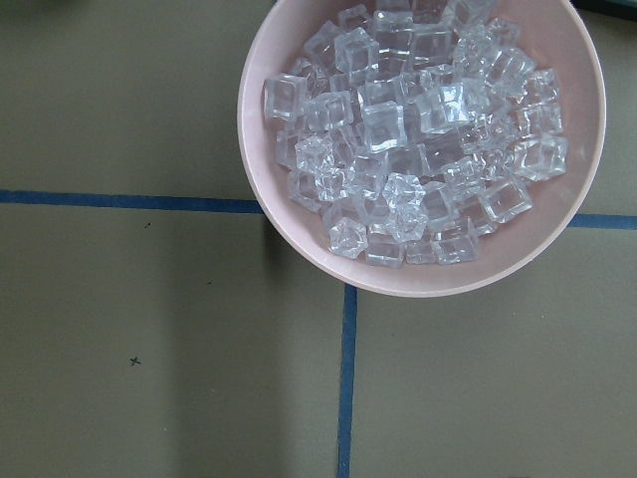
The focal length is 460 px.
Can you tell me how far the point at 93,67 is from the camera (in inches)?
13.98

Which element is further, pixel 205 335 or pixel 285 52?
pixel 205 335

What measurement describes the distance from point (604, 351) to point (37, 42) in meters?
0.498

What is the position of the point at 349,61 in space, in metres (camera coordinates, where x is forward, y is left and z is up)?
(0.287, -0.019, 0.110)

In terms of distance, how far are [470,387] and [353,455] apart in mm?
105

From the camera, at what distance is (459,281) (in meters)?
0.264

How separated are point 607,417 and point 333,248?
0.258 meters

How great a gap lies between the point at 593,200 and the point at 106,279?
0.380 metres

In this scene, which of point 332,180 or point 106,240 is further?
point 106,240

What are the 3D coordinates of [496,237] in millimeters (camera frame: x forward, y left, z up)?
(292, -112, 0)

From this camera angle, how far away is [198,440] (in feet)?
1.190

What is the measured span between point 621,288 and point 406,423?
194 mm

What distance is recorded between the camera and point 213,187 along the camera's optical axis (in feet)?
1.167

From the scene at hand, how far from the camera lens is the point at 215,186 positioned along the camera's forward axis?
1.166 feet

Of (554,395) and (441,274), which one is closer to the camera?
(441,274)

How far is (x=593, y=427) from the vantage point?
353 mm

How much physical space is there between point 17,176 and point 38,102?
0.199 ft

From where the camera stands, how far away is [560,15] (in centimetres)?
26.1

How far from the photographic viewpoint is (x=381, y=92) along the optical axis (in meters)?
0.286

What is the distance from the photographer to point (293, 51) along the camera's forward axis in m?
0.284

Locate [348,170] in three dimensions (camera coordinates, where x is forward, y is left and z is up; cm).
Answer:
(29.0, -1.8, 4.2)
